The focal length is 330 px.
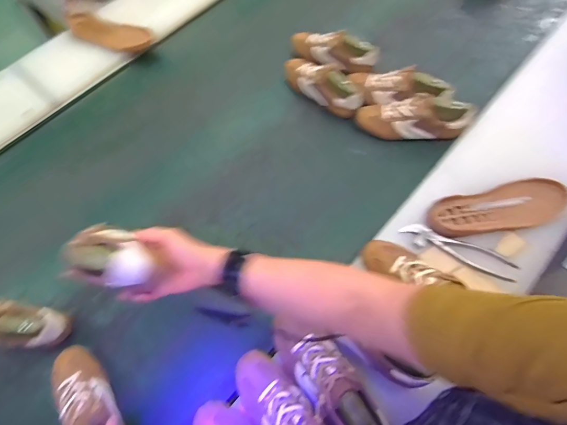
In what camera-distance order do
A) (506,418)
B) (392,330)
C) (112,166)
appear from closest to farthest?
1. (506,418)
2. (392,330)
3. (112,166)

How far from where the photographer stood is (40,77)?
34.90 inches

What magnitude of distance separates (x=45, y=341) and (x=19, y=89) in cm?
73.0

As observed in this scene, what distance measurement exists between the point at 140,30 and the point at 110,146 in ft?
1.156

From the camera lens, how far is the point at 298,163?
835 millimetres

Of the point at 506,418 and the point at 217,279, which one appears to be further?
the point at 217,279

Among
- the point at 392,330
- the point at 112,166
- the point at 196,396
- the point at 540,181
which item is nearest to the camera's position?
the point at 392,330

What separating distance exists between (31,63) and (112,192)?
48.8 centimetres

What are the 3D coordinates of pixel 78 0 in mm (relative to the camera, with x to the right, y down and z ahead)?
(-708, -729, 1074)

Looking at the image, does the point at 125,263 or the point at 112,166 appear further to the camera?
the point at 112,166

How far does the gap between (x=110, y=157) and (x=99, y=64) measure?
32.1 cm

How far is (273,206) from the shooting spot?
0.801m

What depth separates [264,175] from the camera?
826 mm

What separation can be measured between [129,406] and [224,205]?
446 mm

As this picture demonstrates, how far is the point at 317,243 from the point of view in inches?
31.51

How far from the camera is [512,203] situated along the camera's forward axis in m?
0.672

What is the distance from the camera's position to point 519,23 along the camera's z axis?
3.258 ft

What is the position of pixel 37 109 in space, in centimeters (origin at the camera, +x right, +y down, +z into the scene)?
(-65.5, -27.4, 81.9)

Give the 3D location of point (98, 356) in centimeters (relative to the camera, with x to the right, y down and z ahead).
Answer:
(-34.3, 26.6, 58.1)

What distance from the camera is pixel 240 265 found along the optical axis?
42.7cm

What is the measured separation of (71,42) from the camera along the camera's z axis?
0.940 m

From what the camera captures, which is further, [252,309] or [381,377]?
[381,377]

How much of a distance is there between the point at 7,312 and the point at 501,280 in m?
0.885
